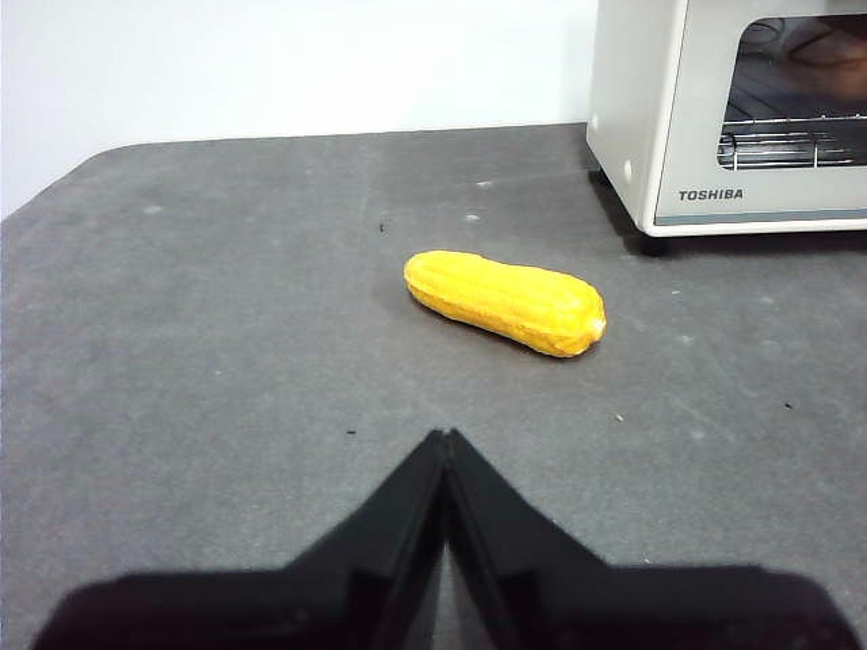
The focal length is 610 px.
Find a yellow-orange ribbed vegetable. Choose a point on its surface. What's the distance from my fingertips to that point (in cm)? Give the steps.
Where the fingertips would meet: pixel (448, 473), depth: about 12.3 cm
Yellow-orange ribbed vegetable: pixel (549, 310), depth: about 32.7 cm
Forward = object depth - fingertip depth = 32.7 - 12.3 = 20.4 cm
Right of the fingertips: about 5.5 cm
Down from the fingertips: about -3.8 cm
Total distance = sqrt(forward^2 + right^2 + down^2) = sqrt(20.4^2 + 5.5^2 + (-3.8)^2) = 21.5 cm
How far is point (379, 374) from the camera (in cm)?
34.6
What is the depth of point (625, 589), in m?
0.054
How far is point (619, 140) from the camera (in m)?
0.464
